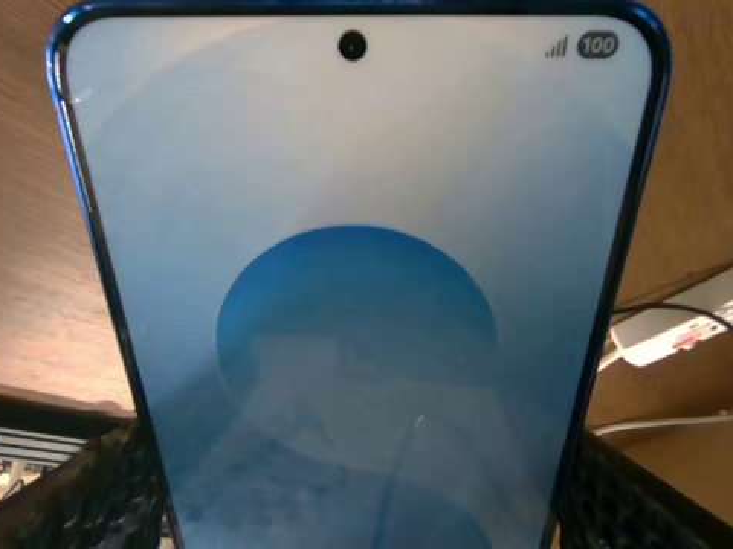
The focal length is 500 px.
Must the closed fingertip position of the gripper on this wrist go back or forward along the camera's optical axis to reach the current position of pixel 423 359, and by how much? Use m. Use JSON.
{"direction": "back", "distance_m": 0.019}

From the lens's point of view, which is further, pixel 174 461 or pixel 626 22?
pixel 174 461

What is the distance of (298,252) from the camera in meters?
0.070

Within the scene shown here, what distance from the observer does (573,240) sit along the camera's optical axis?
67mm

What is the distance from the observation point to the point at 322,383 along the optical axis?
79 millimetres

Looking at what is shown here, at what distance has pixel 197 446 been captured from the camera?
0.086 meters

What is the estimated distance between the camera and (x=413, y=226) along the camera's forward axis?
0.221 feet

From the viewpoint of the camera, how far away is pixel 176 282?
0.073m

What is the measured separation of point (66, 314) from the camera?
0.299m

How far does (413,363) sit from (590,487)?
0.110 feet

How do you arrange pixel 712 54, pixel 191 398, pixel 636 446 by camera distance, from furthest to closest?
pixel 636 446 > pixel 712 54 > pixel 191 398

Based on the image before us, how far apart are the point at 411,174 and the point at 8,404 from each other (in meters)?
0.417

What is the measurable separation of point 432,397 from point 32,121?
0.209 m

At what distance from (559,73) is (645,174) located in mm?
18

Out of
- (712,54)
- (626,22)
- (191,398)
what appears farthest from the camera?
(712,54)

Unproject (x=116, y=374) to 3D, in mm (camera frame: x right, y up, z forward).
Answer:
(-181, -73, 359)

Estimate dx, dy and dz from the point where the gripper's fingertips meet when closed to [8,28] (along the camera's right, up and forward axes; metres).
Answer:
(-0.127, 0.121, 0.080)

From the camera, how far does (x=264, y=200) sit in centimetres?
6.7

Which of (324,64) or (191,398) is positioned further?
(191,398)

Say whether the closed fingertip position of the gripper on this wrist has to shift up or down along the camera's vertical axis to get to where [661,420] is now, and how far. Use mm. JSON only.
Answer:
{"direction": "down", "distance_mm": 164}

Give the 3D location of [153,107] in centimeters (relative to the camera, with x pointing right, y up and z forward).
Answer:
(-2.7, 2.1, 6.2)

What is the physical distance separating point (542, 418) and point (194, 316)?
58 millimetres

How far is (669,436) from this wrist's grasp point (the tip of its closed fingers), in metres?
0.794

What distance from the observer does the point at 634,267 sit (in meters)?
0.361

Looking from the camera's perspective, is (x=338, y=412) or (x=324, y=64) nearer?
(x=324, y=64)

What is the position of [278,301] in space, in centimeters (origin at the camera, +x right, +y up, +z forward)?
(-1.3, -0.4, 7.3)
